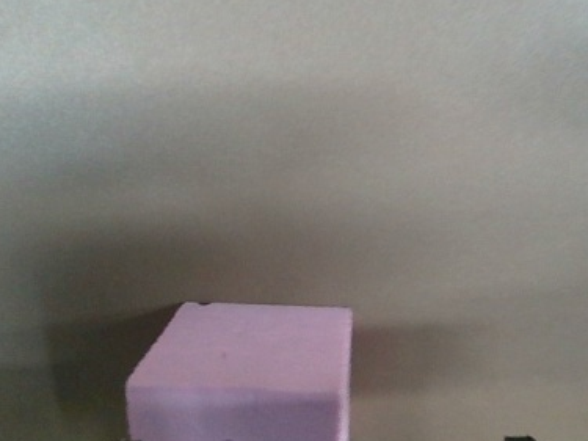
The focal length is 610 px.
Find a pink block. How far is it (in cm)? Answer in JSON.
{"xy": [240, 391], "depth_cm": 16.7}
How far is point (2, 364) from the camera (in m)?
0.238
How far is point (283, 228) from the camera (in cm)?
21.5
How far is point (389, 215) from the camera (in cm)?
21.3
